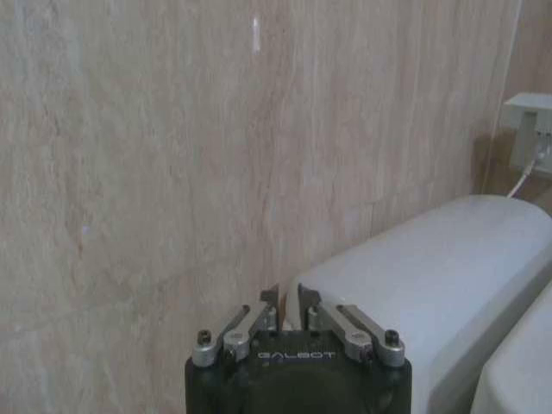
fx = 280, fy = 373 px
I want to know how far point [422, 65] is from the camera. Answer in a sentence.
It's roughly 450 mm from the lens.
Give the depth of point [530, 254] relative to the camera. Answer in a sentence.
It's 350 mm away.
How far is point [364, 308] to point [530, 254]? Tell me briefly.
Around 259 mm.
